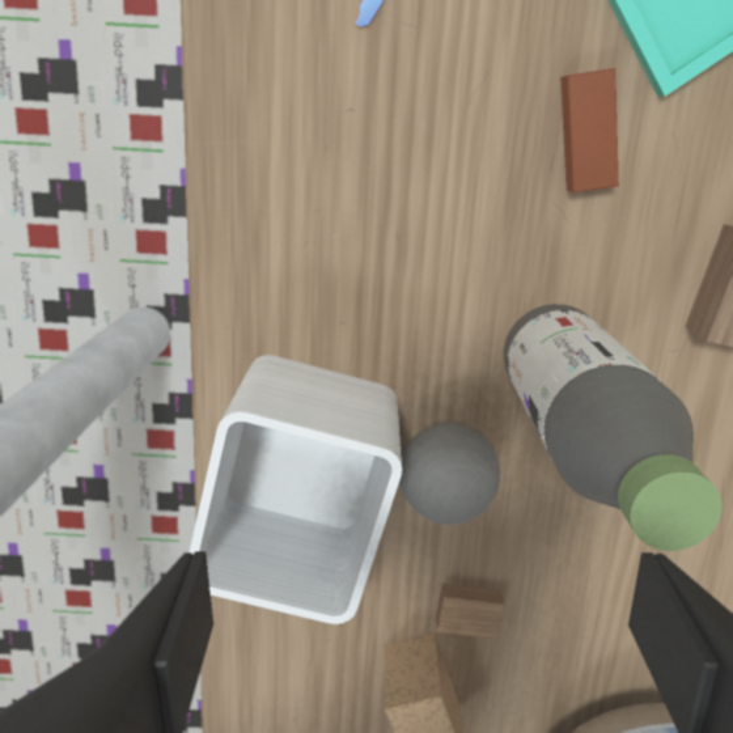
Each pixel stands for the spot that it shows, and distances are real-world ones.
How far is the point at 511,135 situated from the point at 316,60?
0.107 meters

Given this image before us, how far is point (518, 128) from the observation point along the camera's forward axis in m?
0.361

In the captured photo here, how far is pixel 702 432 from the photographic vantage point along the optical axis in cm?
41.4

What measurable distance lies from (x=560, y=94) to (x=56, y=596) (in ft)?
4.666

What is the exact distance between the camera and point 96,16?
1070mm

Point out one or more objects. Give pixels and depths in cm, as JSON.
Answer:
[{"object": "ball", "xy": [449, 474], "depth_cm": 36.6}, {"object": "block", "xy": [590, 130], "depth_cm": 34.6}, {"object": "bottle", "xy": [611, 426], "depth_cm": 26.1}, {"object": "bin", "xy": [299, 490], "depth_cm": 42.8}]

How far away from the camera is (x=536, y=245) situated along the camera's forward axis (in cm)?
38.0

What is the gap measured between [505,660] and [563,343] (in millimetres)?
253

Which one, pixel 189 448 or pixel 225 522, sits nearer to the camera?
pixel 225 522

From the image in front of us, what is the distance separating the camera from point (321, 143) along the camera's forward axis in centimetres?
36.5

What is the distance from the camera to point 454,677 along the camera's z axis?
0.476 metres

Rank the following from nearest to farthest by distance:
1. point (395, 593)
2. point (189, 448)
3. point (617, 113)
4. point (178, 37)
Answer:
point (617, 113) → point (395, 593) → point (178, 37) → point (189, 448)

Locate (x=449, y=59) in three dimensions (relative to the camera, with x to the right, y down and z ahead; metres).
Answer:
(0.042, -0.154, 0.351)

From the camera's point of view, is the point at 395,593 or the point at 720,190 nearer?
the point at 720,190

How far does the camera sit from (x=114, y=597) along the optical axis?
1.416 meters

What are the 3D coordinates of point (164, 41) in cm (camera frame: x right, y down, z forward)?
(-31.3, -50.3, 108.0)

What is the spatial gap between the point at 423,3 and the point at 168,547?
4.055ft

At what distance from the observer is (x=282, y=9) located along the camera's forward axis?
345 millimetres
